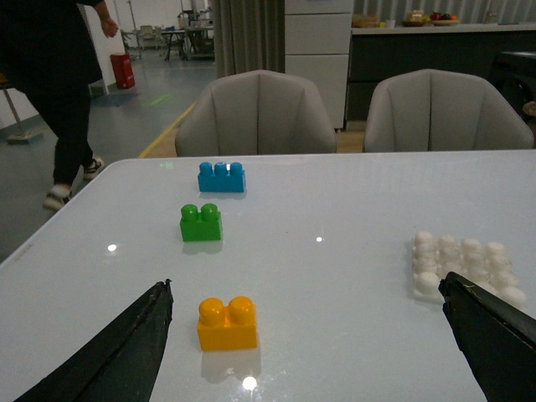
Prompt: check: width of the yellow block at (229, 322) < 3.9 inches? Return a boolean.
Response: True

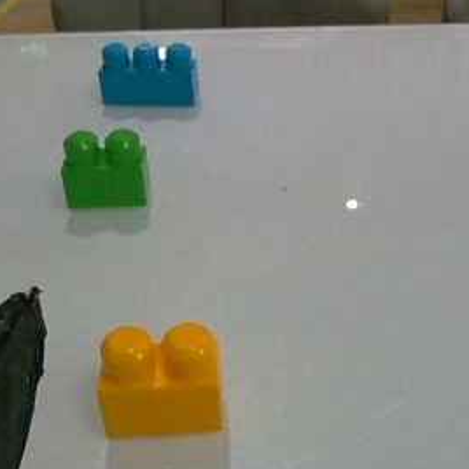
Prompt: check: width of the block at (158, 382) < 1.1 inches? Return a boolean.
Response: False

